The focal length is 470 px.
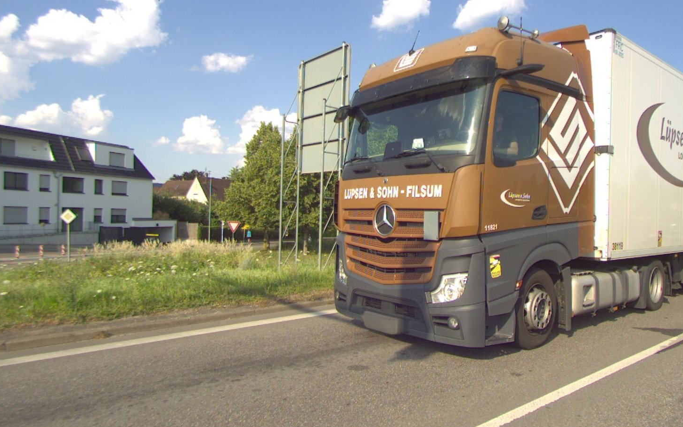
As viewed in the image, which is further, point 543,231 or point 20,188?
point 20,188

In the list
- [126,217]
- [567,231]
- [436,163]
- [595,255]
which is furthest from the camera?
[126,217]

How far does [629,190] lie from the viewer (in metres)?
6.51

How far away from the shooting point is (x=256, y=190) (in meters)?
30.1

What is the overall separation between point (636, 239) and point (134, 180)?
55.2 m

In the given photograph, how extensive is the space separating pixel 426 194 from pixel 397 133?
2.48 metres

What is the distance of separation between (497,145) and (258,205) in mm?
25213

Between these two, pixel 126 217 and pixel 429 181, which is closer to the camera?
pixel 429 181

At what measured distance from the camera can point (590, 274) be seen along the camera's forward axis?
605 cm

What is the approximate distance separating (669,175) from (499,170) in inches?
181

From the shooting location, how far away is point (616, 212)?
6.30 m

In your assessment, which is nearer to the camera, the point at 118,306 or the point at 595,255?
the point at 595,255

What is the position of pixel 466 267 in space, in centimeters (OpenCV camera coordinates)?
(126, 52, 465)

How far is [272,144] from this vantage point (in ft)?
115

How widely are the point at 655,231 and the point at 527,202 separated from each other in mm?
3609

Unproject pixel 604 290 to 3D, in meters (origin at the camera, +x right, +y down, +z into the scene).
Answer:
(3.60, 1.01, 6.21)

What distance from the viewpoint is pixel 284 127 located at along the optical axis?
12.1 meters

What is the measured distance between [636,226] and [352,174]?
14.2 ft

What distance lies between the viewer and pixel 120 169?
2079 inches

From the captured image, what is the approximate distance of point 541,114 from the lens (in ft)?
17.3

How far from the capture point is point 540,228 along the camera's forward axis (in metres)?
5.20

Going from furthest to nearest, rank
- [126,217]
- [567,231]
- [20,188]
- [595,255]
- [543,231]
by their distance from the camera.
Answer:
1. [126,217]
2. [20,188]
3. [595,255]
4. [567,231]
5. [543,231]

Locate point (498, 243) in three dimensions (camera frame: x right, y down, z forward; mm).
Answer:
(1629, 302, 4763)
